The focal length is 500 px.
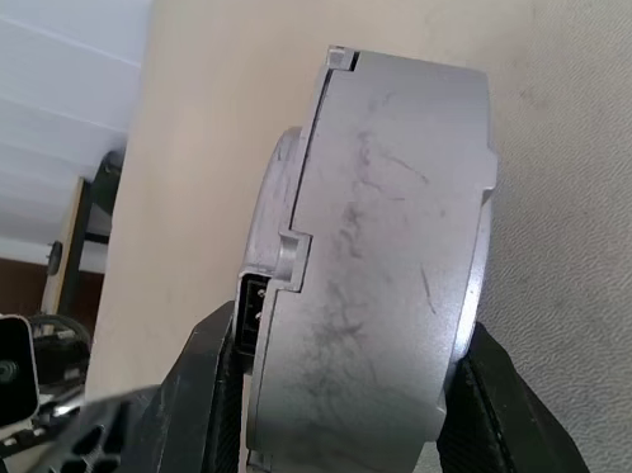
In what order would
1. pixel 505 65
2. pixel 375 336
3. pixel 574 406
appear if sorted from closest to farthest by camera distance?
pixel 375 336 → pixel 574 406 → pixel 505 65

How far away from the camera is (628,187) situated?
0.399 feet

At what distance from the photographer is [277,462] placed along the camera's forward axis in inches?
3.05

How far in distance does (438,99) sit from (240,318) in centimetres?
4.8

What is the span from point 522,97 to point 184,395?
0.132 m

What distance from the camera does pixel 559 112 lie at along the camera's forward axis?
0.141 metres

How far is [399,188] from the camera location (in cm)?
7.6

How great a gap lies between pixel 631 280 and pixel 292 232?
0.085 meters

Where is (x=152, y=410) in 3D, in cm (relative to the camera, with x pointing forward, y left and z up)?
(6.7, 2.3, -2.4)

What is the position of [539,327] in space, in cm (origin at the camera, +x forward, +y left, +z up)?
(12.9, -5.6, -2.3)

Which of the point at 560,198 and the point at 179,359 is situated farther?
the point at 560,198

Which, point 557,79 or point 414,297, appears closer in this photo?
point 414,297

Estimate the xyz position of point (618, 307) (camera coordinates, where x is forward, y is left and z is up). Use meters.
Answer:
(0.116, -0.067, -0.016)

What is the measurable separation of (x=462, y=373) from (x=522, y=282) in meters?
0.070

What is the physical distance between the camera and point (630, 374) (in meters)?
0.110

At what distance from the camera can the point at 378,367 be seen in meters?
0.071

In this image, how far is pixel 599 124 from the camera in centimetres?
13.1

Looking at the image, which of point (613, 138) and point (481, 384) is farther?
point (613, 138)

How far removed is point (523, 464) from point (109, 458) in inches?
3.89

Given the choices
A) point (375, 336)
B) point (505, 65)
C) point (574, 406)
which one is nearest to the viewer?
point (375, 336)

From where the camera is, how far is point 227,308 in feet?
0.286

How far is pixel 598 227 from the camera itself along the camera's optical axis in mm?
124

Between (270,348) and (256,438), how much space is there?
0.052 feet
